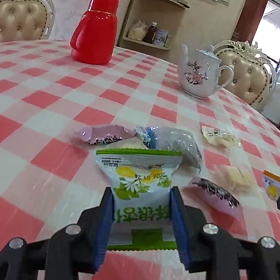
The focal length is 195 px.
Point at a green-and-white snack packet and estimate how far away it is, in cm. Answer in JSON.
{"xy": [139, 187], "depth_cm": 12.3}
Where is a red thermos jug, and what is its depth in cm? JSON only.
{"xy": [94, 32], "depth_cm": 50.3}
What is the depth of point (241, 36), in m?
1.182
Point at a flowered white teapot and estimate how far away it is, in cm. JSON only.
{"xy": [199, 76], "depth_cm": 53.1}
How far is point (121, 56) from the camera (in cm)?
75.9
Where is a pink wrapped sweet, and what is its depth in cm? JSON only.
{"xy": [101, 134], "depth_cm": 25.6}
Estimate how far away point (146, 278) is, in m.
0.137
